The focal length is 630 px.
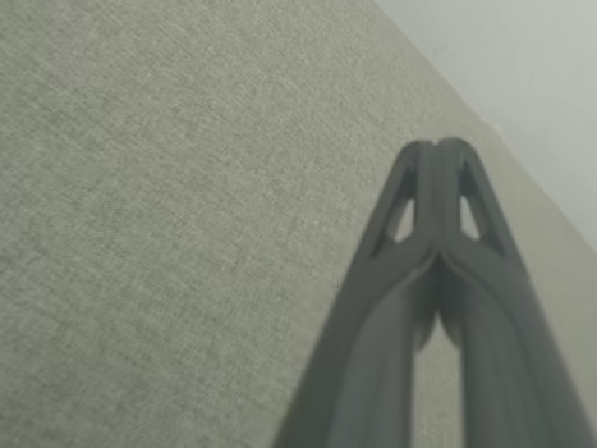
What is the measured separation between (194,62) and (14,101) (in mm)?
74

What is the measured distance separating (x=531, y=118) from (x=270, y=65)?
0.52m

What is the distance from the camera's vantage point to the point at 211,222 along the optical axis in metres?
0.23

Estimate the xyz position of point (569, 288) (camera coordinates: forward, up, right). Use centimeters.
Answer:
(44.7, -5.1, 19.8)

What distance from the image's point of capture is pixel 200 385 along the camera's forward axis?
0.686ft

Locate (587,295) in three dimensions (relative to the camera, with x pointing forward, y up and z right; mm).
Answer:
(473, -60, 224)

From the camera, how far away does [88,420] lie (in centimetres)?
18.5

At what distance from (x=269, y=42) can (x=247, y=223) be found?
0.323ft

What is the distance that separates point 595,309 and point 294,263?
31.8 centimetres

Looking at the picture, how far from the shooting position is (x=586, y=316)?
1.464ft

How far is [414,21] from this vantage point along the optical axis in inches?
25.67

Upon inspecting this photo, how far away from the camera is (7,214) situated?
0.19 meters

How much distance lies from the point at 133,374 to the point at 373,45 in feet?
0.84

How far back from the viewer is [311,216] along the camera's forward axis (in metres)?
0.27

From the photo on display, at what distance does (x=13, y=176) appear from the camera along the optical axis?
0.19 metres

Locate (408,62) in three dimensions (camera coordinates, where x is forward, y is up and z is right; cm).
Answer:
(41.5, 10.9, 7.2)

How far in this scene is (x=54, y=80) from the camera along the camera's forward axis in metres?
0.21

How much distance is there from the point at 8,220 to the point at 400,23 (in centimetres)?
54.7
